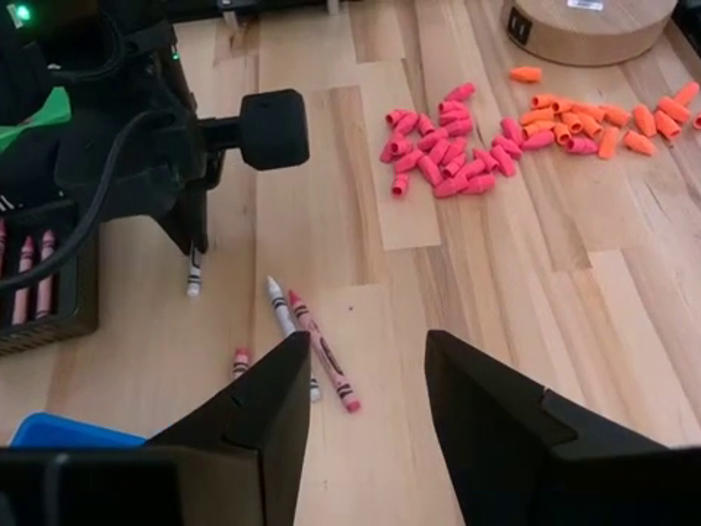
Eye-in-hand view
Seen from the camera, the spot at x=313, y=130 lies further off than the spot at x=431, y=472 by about 5.5 inches.
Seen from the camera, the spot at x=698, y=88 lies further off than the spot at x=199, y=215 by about 3.1 inches.
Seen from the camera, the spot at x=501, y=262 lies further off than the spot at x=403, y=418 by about 2.0 inches.
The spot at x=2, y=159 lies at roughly 10.5 inches from the camera.
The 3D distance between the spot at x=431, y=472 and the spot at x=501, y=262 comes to 5.8 inches.
